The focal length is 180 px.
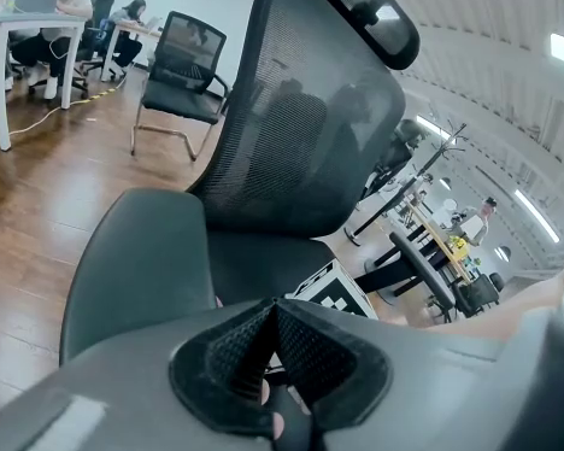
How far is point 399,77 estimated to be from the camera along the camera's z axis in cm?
333.1

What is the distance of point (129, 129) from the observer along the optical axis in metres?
1.090

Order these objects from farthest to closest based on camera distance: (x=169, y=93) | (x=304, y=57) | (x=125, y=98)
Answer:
1. (x=125, y=98)
2. (x=169, y=93)
3. (x=304, y=57)

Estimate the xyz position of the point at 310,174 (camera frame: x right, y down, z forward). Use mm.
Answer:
(65, -116, 402)

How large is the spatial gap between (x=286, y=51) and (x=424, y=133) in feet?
5.183

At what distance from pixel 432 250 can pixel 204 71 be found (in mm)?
2339

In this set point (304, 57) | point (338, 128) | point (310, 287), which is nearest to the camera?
point (310, 287)

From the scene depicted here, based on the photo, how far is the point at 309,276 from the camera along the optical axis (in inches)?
17.81

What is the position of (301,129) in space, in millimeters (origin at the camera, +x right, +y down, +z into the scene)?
(41, -189, 332)

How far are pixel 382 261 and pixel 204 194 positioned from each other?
2127mm

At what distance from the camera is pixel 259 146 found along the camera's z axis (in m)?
0.313

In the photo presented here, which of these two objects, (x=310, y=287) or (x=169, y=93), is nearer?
(x=310, y=287)

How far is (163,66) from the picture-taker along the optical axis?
0.811 m

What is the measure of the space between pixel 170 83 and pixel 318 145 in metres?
1.325

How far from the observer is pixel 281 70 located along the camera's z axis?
0.820ft

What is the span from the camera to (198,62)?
3.241ft

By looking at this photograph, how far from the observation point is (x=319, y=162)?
1.298 feet

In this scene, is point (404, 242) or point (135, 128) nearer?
point (404, 242)

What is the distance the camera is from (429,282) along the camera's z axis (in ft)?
1.177

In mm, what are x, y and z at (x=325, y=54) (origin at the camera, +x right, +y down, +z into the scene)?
(90, -326, 266)

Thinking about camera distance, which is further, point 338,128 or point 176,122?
point 176,122

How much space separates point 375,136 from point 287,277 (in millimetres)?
434

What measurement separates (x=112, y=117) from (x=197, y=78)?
0.829 m
